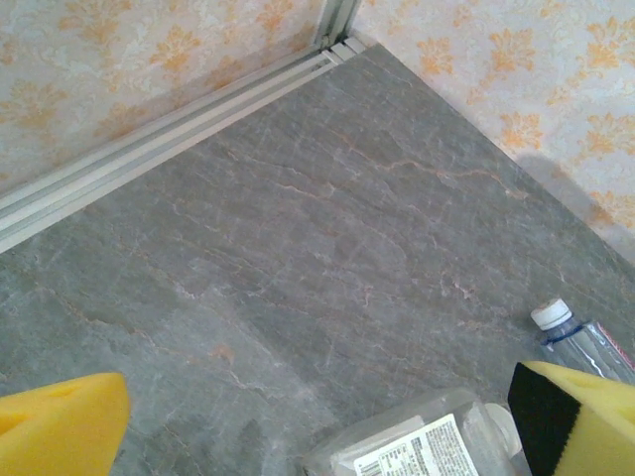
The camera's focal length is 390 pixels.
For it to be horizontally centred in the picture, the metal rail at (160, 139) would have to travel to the right.
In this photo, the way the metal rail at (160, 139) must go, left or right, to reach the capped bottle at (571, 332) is right.
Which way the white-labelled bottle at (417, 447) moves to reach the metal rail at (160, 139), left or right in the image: left.
